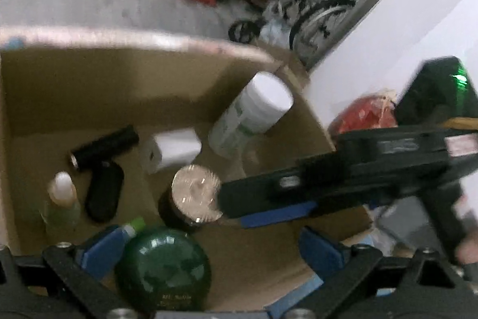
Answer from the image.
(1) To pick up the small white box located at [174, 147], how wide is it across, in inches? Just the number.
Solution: 1.5
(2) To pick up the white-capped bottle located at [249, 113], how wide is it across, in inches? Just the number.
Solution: 2.1
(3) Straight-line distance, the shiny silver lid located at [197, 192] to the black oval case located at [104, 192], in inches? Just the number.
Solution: 3.7
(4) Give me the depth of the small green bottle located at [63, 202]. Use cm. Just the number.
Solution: 21.5
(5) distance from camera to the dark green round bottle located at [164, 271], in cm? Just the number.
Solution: 23.1
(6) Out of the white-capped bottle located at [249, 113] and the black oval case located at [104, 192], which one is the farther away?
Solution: white-capped bottle
